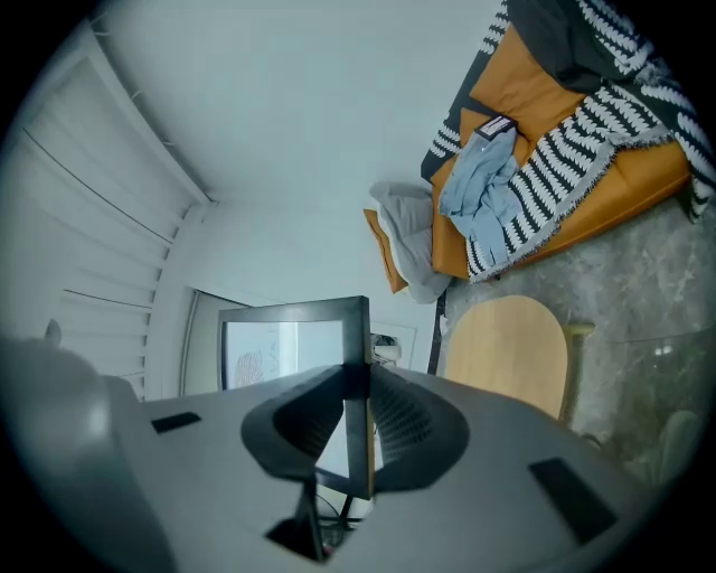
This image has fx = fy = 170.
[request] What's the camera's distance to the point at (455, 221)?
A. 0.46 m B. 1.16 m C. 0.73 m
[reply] C. 0.73 m
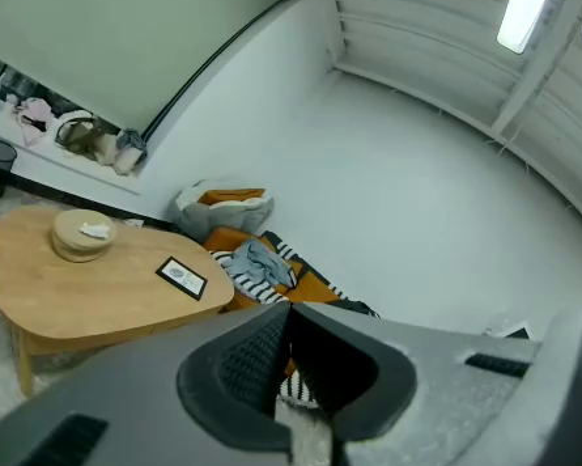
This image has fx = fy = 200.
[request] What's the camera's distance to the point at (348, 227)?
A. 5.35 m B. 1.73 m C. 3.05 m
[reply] B. 1.73 m
